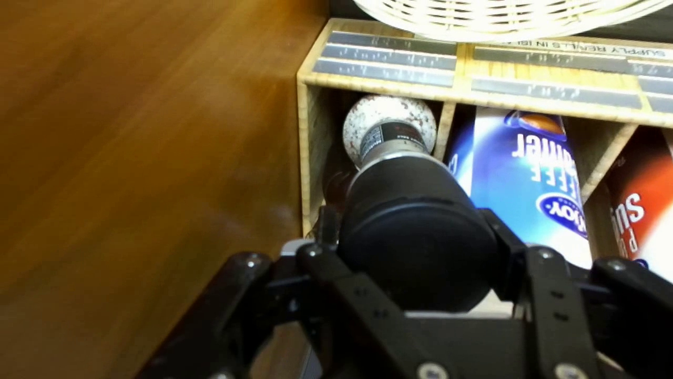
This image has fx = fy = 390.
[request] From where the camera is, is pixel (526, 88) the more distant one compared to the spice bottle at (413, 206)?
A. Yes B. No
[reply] A
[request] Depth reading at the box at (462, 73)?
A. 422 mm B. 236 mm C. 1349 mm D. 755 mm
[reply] B
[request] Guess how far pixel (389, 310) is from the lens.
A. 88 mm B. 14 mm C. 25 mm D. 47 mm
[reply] A
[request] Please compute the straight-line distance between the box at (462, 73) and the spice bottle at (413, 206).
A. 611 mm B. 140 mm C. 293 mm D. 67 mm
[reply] B
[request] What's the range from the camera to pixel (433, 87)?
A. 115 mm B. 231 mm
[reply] B
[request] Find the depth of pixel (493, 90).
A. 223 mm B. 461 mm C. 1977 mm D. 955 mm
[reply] A
